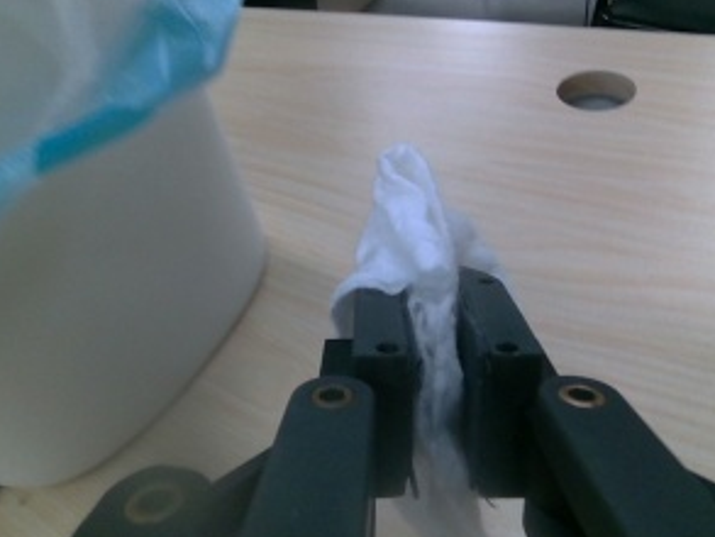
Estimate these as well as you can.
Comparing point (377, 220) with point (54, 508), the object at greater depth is point (54, 508).
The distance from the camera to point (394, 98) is 38.9 cm.
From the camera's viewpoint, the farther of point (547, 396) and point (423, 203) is point (423, 203).
